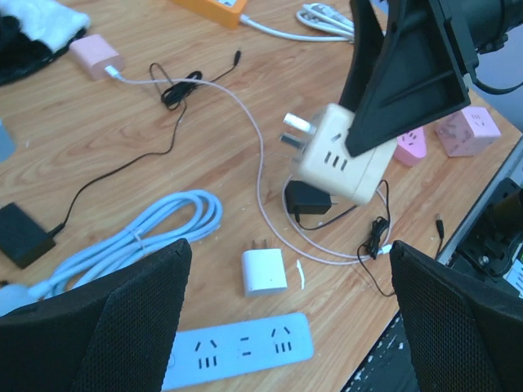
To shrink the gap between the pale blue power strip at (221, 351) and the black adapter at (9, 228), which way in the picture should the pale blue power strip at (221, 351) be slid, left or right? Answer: Left
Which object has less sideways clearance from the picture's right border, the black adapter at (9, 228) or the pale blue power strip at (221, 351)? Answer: The pale blue power strip
